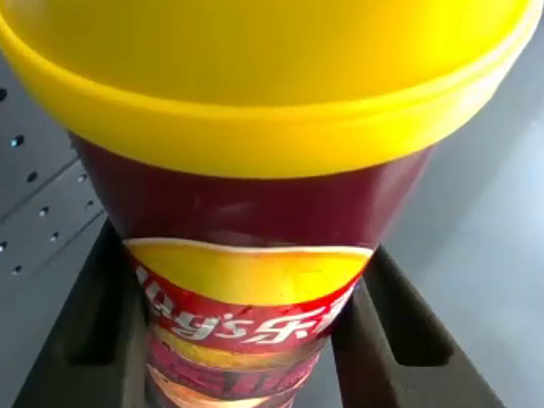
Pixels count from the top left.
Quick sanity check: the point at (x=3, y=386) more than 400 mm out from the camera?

no

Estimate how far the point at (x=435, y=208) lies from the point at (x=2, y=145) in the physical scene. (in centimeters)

Measured in 3D, the distance from the point at (x=2, y=145) to the point at (x=435, y=208) is 22.0 cm.

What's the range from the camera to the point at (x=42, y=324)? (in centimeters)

Seen from the camera, the point at (x=42, y=324) lies at a depth of 23.2 cm.

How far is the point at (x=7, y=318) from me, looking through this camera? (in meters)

Along the camera's viewing axis, the point at (x=7, y=318) is 0.230 m out.

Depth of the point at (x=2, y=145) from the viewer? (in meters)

From the viewpoint of this photo, the point at (x=2, y=145) is 0.188 m away.

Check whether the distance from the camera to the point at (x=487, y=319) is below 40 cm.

yes

